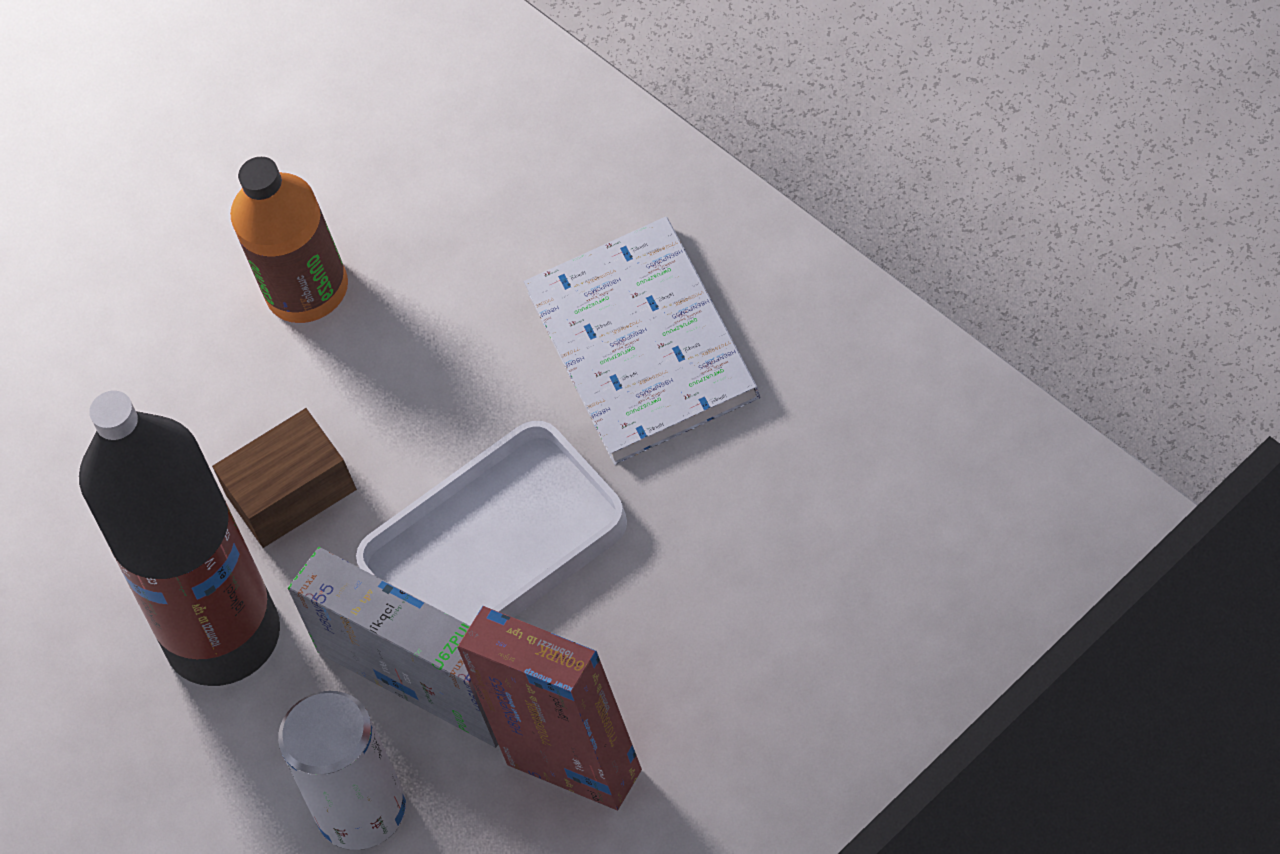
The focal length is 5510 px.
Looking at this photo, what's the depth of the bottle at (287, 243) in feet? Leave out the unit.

13.4

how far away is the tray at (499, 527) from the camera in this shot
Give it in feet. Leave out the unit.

13.2

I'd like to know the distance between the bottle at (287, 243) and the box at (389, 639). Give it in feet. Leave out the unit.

1.2

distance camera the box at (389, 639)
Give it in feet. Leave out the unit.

12.7

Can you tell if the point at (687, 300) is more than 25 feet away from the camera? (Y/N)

N

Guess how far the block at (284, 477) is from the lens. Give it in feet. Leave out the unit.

13.2

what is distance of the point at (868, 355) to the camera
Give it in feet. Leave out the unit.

13.3

